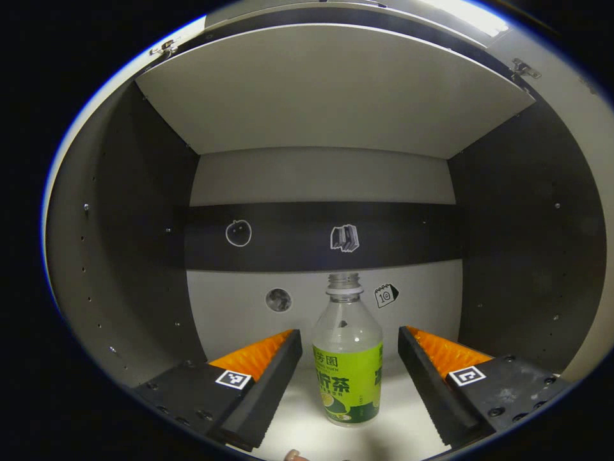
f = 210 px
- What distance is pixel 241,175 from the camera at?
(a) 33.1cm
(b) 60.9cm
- (a)
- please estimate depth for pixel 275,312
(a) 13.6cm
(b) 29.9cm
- (b)
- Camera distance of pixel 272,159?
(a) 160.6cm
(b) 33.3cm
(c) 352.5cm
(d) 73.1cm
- (b)
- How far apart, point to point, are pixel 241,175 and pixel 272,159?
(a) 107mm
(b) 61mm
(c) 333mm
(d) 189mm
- (b)
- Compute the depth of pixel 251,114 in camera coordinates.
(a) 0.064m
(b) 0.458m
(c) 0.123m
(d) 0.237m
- (d)
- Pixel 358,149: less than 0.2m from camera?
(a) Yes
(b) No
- (b)
